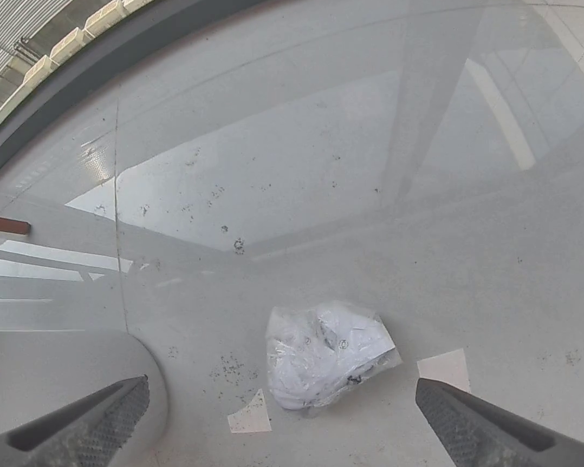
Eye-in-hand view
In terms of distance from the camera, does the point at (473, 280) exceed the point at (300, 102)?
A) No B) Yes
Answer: A) No
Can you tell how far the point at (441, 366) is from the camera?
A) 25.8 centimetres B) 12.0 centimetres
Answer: A) 25.8 centimetres
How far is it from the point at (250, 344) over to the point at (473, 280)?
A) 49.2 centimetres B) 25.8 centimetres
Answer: B) 25.8 centimetres
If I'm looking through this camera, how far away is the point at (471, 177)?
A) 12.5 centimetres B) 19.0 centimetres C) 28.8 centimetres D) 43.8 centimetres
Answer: C) 28.8 centimetres
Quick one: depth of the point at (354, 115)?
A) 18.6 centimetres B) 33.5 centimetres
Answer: B) 33.5 centimetres
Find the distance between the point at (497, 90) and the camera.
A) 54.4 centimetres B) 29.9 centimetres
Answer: B) 29.9 centimetres
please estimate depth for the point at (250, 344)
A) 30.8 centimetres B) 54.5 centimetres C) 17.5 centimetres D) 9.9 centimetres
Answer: A) 30.8 centimetres
